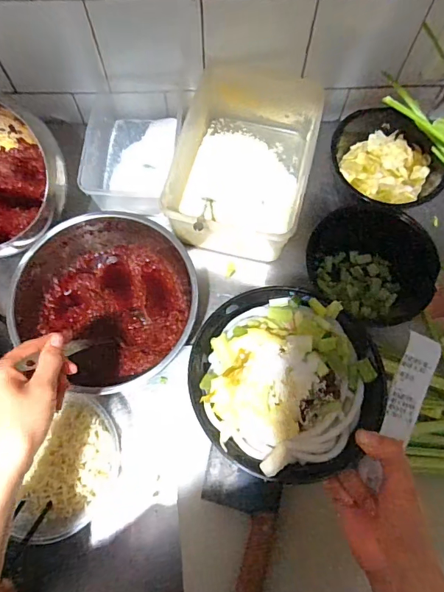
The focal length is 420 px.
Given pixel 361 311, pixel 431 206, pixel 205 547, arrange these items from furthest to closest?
pixel 431 206 > pixel 361 311 > pixel 205 547

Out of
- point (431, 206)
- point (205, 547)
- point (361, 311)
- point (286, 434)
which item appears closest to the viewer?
point (286, 434)

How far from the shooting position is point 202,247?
0.662 metres

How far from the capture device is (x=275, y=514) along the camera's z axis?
50.8 cm

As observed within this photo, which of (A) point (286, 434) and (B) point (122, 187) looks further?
(B) point (122, 187)

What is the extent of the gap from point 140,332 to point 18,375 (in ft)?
0.783

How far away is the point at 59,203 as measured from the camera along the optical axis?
58.4 cm

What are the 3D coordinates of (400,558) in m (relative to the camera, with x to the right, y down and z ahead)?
(0.141, 0.207, 0.332)

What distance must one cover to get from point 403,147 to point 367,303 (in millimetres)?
252

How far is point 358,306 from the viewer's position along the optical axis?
60.9 centimetres

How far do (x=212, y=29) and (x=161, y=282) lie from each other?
415 mm

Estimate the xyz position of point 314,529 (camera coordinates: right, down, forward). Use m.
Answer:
(0.107, 0.271, 0.489)

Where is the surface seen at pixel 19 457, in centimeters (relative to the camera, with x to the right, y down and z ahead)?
(-16.5, 13.1, 34.3)

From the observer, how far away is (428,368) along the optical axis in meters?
0.383

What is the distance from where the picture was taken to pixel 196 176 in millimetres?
693

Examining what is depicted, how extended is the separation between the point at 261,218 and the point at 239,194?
58mm

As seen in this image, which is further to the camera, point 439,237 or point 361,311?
point 439,237

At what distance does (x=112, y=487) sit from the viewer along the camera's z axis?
21.99 inches

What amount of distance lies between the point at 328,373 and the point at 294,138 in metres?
0.487

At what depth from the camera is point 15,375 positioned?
0.363 meters

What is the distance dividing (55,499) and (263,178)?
1.799ft

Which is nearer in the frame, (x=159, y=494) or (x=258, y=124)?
(x=159, y=494)

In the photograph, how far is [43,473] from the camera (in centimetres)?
50.3
